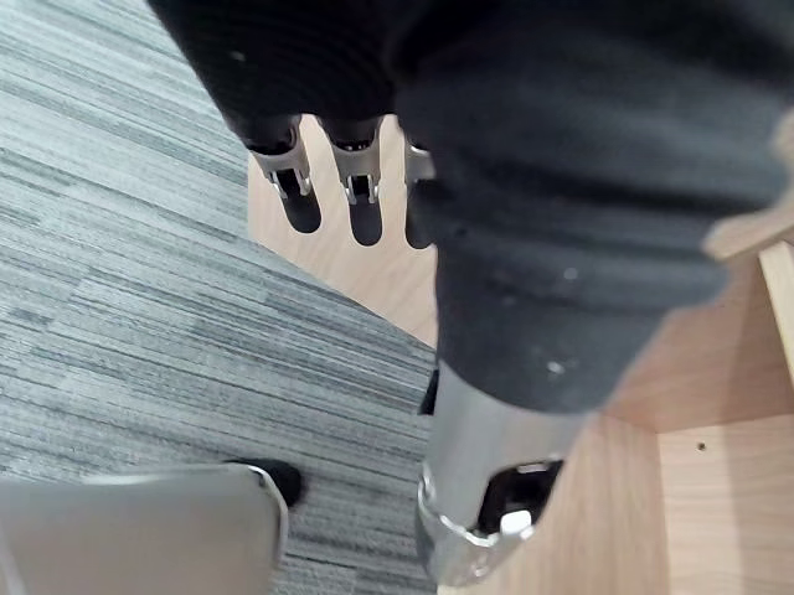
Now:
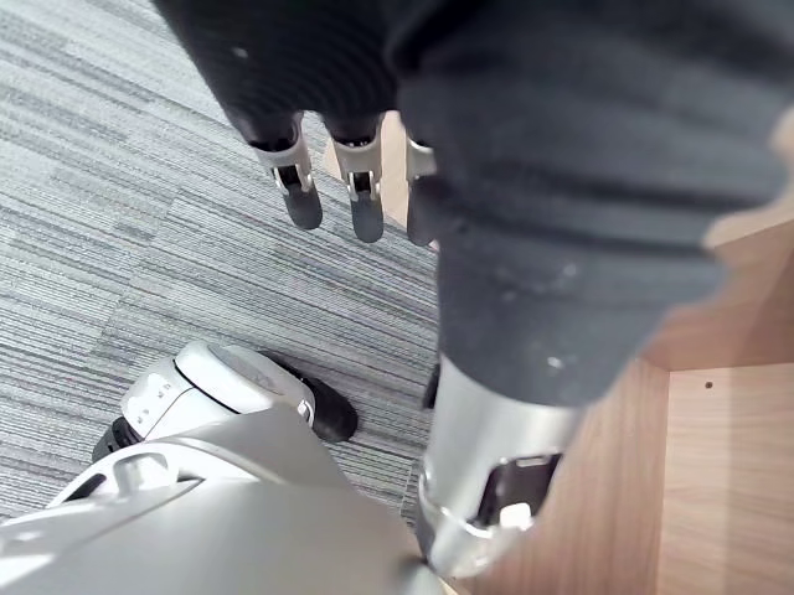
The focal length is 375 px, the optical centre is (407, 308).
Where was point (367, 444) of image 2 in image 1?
[298, 553]
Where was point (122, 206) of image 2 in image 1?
[21, 290]
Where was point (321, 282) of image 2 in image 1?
[248, 358]
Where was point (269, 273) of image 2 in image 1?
[185, 352]
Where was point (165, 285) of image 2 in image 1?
[57, 374]
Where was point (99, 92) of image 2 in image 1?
[17, 178]
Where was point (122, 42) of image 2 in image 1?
[48, 132]
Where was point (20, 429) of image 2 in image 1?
out of view
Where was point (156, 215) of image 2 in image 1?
[59, 297]
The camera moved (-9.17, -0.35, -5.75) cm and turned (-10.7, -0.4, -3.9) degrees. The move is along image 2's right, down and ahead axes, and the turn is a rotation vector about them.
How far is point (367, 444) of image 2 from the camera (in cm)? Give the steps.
Match in image 1: (298, 553)
Lens distortion: small
Corrected for the turn = (298, 553) rotated by (10.7, 0.4, 3.9) degrees = (298, 456)
Disparity in x = 298 - 367 = -69 px
Pixels from centre = 298 - 407 = -109 px
Depth = (focal length · move right - pixels from centre · move ahead) / disparity = (375 · (-9.17) - (-109) · (-5.75)) / (-69) = (-3438.75 - 626.75) / (-69) = -4065.5 / (-69) = 58.9 cm
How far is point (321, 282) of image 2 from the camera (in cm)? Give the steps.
Match in image 1: (248, 358)
Lens distortion: small
Corrected for the turn = (248, 358) rotated by (10.7, 0.4, 3.9) degrees = (251, 277)
Disparity in x = 251 - 321 = -70 px
Pixels from centre = 251 - 407 = -156 px
Depth = (focal length · move right - pixels from centre · move ahead) / disparity = (375 · (-9.17) - (-156) · (-5.75)) / (-70) = (-3438.75 - 897) / (-70) = -4335.75 / (-70) = 61.9 cm
